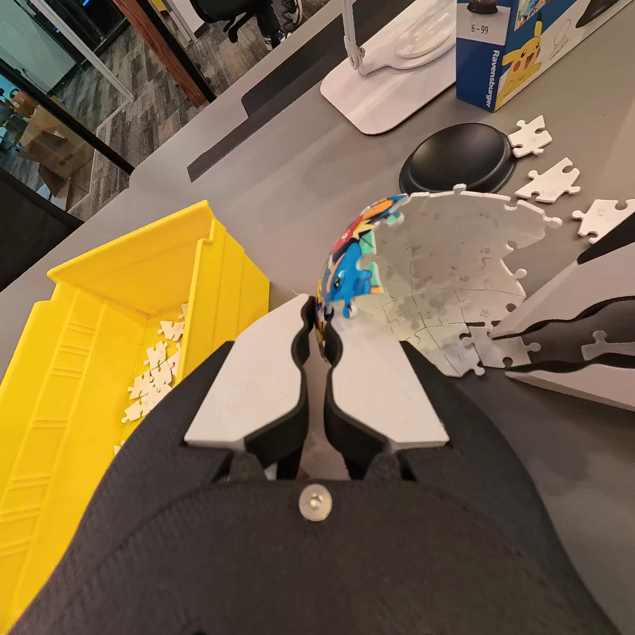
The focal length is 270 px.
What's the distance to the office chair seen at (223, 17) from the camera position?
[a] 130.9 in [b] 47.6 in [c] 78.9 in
b
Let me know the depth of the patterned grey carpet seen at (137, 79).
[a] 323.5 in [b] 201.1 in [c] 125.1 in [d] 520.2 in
c
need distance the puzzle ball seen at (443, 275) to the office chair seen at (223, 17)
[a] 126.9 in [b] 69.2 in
b
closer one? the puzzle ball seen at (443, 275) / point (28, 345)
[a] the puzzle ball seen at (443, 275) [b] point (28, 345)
a
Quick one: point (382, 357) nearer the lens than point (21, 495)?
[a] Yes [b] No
a
